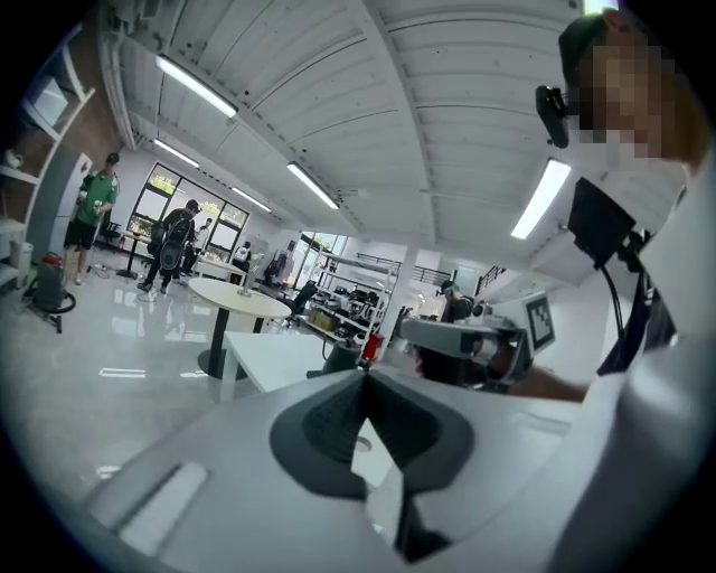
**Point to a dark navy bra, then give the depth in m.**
I can't answer that: there isn't a dark navy bra in the photo.

**Give a pixel on a white table, and its distance along the optical axis in m.**
(274, 354), 0.6 m

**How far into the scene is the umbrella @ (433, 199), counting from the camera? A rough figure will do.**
No umbrella in view, so I can't say.

